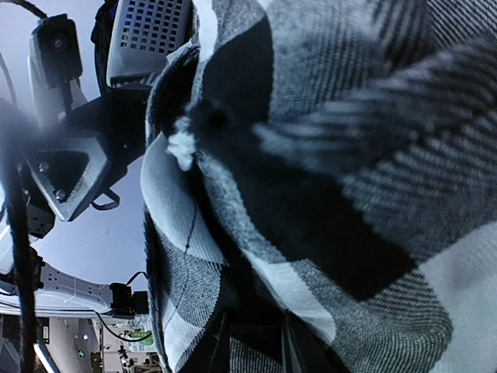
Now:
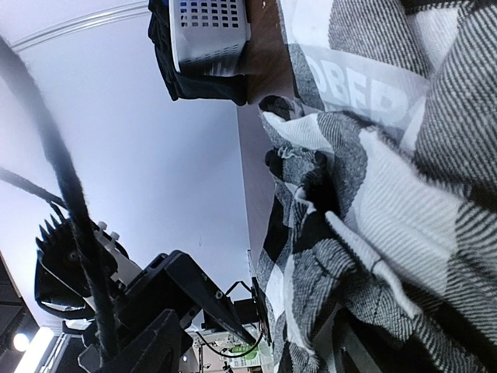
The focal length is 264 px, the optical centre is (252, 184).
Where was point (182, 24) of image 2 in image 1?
[121, 44]
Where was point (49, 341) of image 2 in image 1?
out of view
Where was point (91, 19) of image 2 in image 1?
out of view
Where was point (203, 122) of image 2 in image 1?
hidden
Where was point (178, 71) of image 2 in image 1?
[109, 86]
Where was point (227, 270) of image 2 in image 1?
[130, 259]
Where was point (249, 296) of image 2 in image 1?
[149, 286]
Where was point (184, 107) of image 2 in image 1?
hidden
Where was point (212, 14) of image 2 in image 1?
[151, 37]
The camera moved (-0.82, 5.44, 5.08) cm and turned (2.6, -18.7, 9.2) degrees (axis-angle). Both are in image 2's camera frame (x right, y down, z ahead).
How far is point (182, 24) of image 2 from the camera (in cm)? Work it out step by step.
Match in image 1: (121, 44)
Lens distortion: too large to triangulate
Depth ≈ 28.2 cm
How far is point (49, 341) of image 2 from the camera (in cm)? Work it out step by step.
Match in image 1: out of view, so can't triangulate
Depth ≈ 64.5 cm
